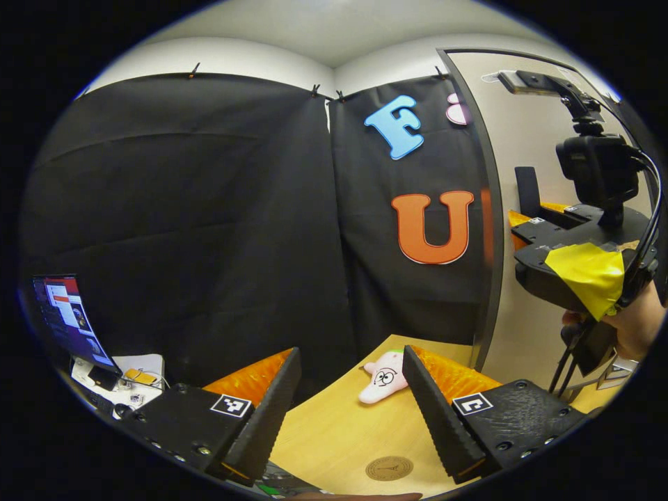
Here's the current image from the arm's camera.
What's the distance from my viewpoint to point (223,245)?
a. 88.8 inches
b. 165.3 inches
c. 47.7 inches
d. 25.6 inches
d. 25.6 inches
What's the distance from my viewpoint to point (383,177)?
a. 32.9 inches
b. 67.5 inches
a. 32.9 inches
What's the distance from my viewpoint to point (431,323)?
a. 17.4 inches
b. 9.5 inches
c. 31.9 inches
c. 31.9 inches
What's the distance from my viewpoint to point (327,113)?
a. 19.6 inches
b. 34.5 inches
b. 34.5 inches
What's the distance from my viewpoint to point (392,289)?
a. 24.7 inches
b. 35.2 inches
b. 35.2 inches
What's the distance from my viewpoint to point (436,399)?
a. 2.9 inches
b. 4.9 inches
a. 2.9 inches
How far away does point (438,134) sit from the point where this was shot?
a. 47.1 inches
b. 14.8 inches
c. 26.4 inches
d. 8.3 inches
c. 26.4 inches
